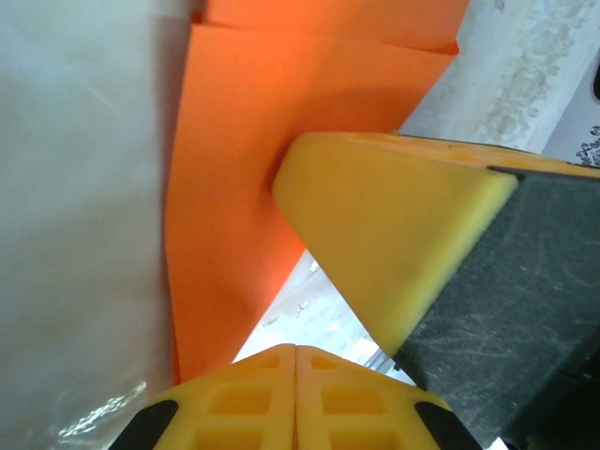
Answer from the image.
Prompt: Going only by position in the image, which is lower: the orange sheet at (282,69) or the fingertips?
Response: The fingertips are lower in the image.

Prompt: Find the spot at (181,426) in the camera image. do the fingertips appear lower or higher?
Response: In the camera image, the fingertips appear higher than the spot at (181,426).

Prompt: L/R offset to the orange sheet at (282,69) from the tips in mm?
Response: Close to 3 mm left.

